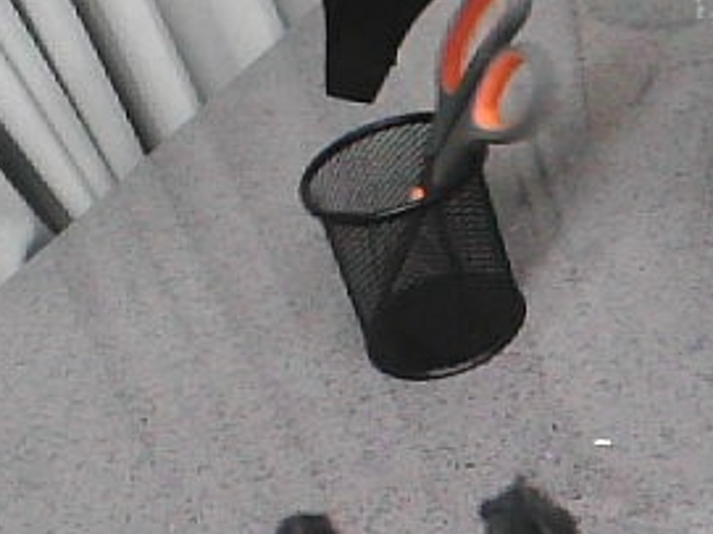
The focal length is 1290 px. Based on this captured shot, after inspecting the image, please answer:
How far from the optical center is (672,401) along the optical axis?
0.546 meters

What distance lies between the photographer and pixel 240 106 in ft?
3.107

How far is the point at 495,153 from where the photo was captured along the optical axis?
76.6cm

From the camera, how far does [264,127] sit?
90.4 centimetres

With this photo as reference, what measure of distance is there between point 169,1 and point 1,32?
177 mm

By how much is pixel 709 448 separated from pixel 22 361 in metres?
0.404

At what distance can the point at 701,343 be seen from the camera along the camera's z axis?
1.874 ft

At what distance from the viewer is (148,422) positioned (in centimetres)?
65.9

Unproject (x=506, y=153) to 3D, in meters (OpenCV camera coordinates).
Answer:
(0.089, -0.067, 0.763)

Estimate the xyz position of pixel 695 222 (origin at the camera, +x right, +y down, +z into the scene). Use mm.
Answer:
(171, -22, 645)

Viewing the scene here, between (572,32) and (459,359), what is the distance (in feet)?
1.134

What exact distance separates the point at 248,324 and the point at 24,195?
11.01 inches

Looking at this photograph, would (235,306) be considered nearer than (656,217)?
No

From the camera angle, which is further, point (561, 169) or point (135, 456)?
point (561, 169)

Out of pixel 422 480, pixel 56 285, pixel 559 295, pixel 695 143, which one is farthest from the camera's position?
pixel 56 285

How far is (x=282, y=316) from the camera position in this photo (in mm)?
700

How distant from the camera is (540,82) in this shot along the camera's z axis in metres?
0.583

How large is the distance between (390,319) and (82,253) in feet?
0.981

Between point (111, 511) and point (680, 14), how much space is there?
1.592ft

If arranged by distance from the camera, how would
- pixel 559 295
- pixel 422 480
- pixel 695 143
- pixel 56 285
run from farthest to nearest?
1. pixel 56 285
2. pixel 695 143
3. pixel 559 295
4. pixel 422 480

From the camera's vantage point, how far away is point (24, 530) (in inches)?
24.35

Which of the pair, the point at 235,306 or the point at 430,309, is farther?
the point at 235,306

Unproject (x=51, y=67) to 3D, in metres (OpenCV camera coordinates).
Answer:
(-0.208, -0.137, 0.895)
